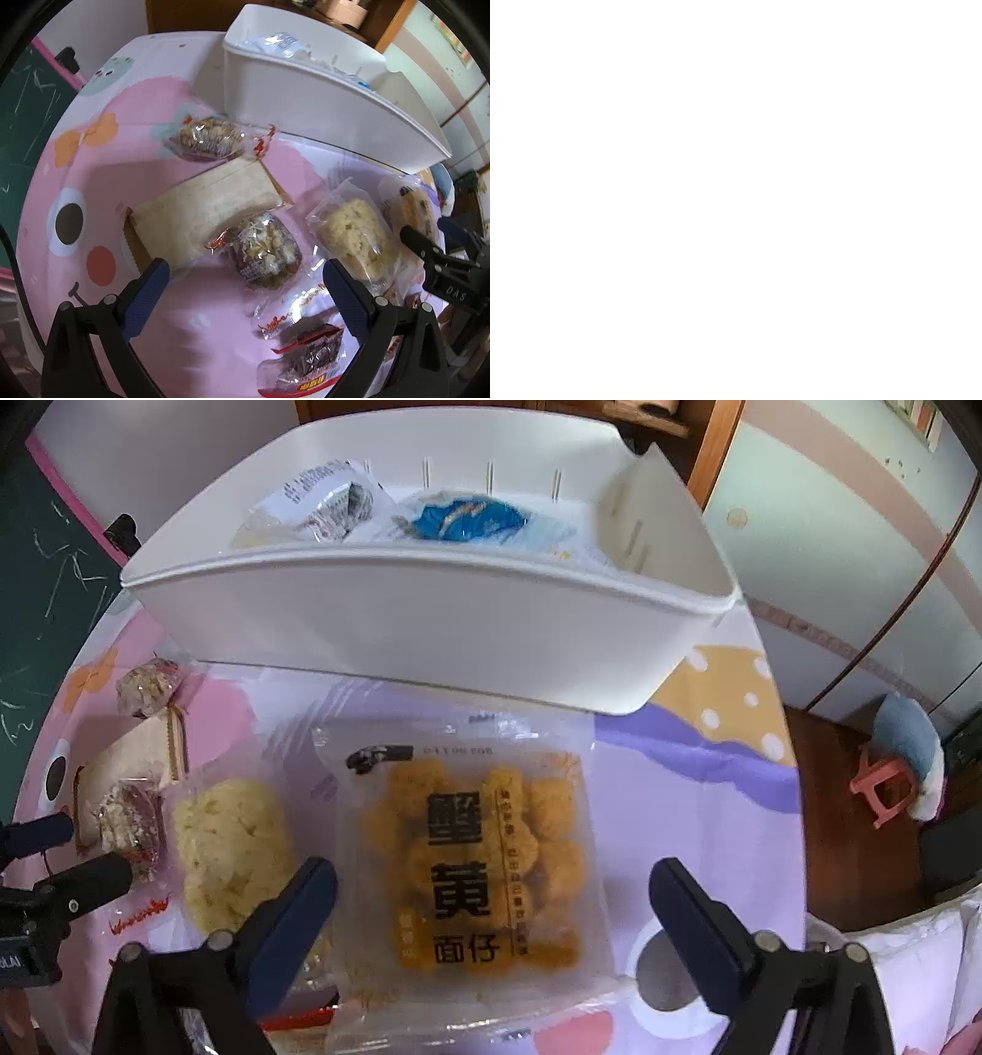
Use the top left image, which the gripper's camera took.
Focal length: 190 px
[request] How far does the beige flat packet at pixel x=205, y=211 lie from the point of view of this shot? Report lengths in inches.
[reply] 5.1 in.
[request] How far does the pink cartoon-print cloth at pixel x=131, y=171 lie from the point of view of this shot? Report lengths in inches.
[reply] 5.8 in.
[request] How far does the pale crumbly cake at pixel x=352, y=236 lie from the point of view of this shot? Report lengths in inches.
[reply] 4.9 in.
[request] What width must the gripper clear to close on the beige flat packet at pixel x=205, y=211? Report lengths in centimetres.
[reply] 4.6 cm.
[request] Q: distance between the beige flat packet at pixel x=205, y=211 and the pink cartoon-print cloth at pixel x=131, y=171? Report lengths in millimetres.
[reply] 83 mm.
